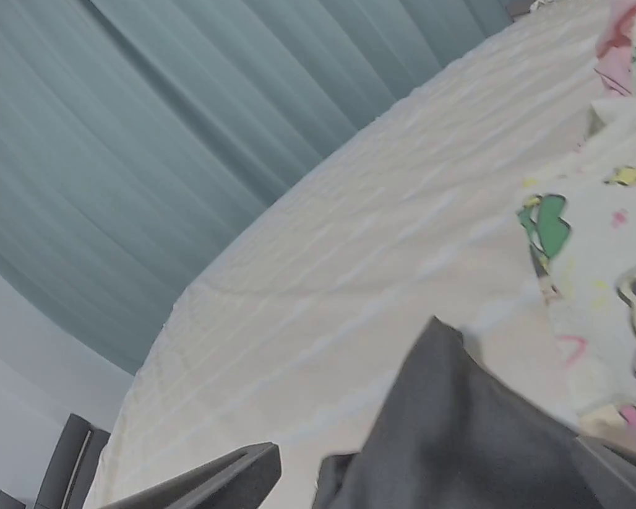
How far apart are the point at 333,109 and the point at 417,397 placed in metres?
1.26

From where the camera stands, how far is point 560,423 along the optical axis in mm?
93

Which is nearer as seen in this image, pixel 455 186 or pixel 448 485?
pixel 448 485

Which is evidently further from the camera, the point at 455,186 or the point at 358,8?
the point at 358,8

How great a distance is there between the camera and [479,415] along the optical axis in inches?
4.60

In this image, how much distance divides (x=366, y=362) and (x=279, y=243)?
44.9cm

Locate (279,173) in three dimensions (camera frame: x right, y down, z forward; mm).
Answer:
(-168, -339, 1389)

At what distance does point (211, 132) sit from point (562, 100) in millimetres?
1310

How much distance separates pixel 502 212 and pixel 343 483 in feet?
0.70

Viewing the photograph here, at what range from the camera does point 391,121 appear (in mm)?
742

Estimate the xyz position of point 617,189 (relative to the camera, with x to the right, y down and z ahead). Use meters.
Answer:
(0.119, -0.031, 0.093)

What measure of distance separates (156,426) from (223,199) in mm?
1096

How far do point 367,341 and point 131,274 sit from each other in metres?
1.86

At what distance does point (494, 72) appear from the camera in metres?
0.49

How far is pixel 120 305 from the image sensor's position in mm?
1881

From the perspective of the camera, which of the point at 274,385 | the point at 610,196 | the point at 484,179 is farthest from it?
the point at 274,385

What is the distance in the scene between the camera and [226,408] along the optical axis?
34.3cm

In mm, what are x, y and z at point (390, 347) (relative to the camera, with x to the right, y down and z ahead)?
(48, 64, 210)

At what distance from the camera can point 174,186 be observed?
4.775 ft

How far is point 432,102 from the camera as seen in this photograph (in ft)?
1.99

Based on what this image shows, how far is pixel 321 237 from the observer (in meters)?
0.48

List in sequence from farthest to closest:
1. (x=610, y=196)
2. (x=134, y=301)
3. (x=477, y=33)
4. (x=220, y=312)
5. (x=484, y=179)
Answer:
(x=134, y=301) → (x=477, y=33) → (x=220, y=312) → (x=484, y=179) → (x=610, y=196)

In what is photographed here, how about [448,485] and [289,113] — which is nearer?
[448,485]
